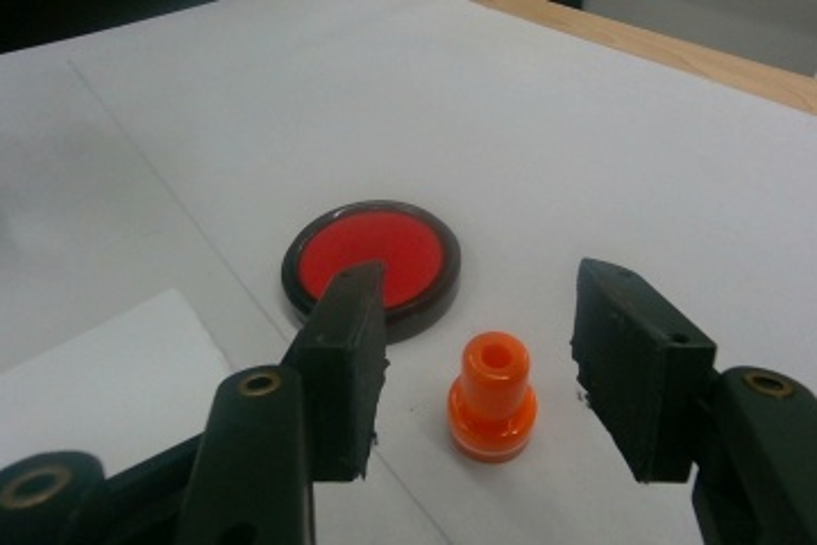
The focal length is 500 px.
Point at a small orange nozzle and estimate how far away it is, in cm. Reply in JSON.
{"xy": [493, 405], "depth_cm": 13.2}
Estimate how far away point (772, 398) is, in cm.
6.4
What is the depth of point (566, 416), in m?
0.15
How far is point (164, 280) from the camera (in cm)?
20.4
